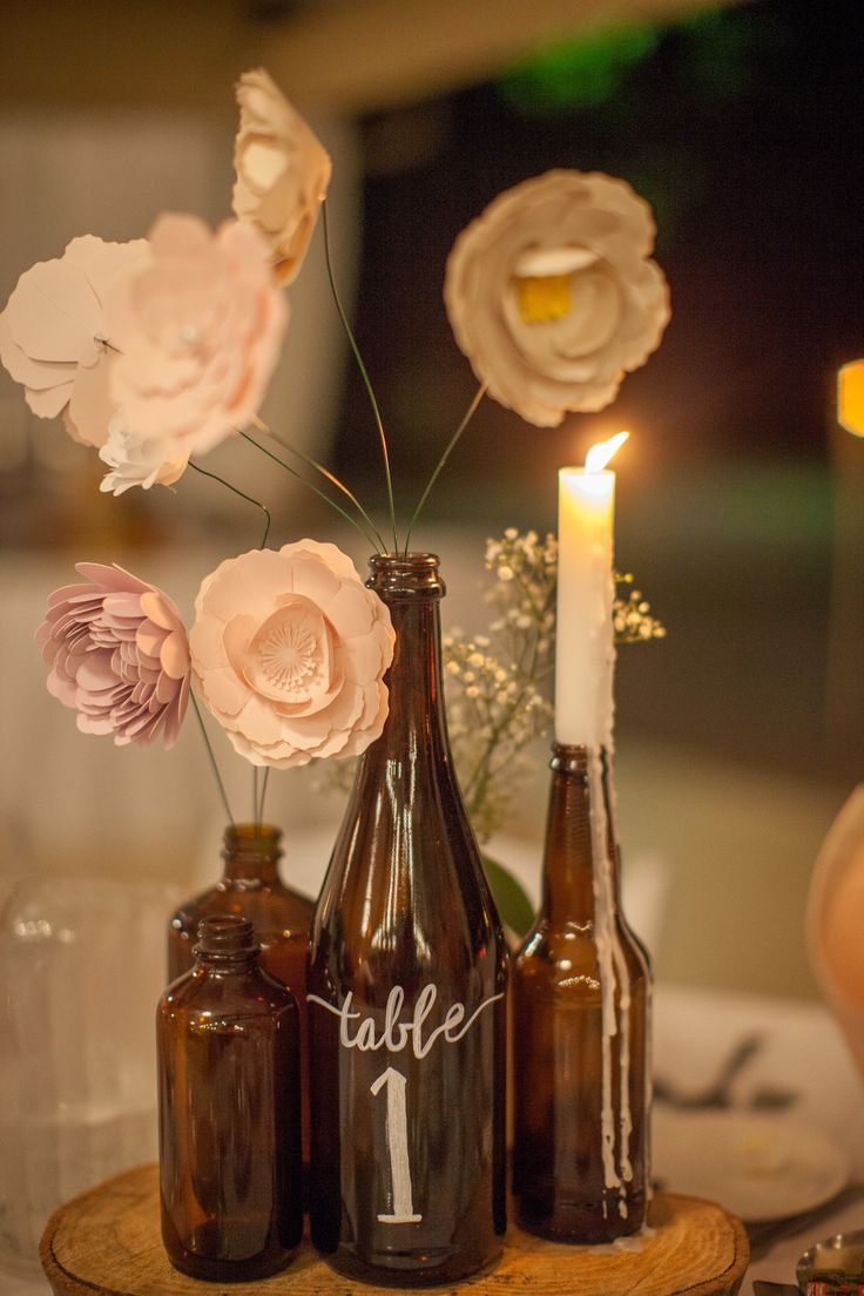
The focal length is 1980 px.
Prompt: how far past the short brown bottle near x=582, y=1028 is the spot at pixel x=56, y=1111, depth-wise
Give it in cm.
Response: roughly 13.1 centimeters

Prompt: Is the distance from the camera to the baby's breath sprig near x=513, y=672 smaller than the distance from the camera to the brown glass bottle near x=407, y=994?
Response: nope

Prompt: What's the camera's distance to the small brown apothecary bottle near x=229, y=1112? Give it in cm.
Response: roughly 83.0 centimeters

